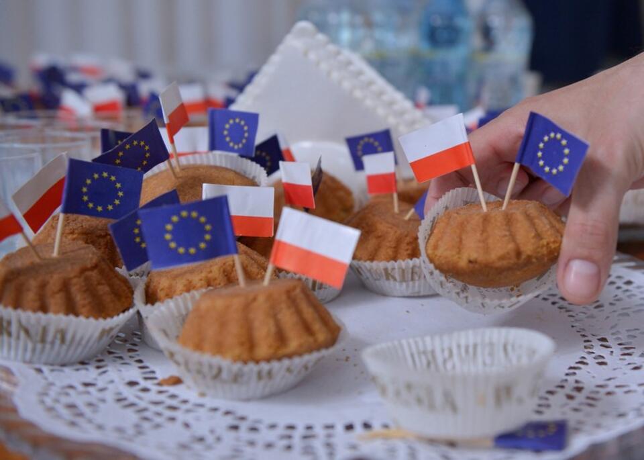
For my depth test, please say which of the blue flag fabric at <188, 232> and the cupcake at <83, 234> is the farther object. cupcake
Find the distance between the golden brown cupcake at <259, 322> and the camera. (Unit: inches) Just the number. 16.0
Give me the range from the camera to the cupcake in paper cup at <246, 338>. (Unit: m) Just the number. 0.403
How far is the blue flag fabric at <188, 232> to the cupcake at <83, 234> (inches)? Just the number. 3.5
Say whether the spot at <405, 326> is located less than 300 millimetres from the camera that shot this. no
